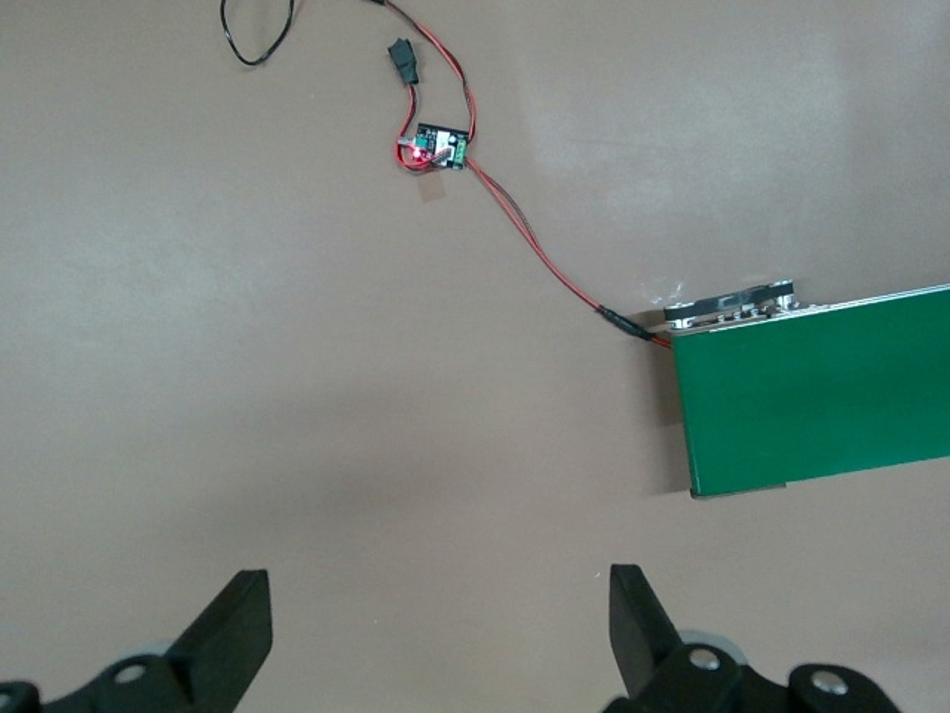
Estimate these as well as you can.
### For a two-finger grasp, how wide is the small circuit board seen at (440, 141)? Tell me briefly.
About 34 mm, judging by the image.

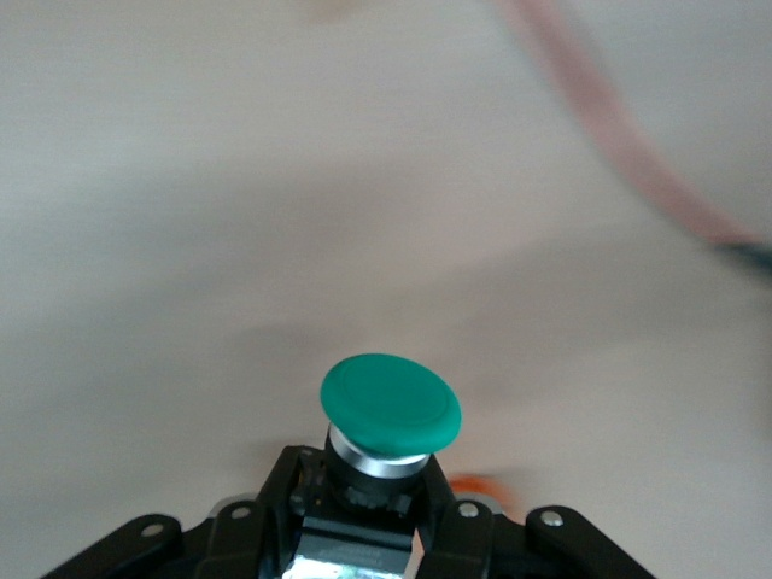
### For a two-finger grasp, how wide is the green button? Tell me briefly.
About 39 mm, judging by the image.

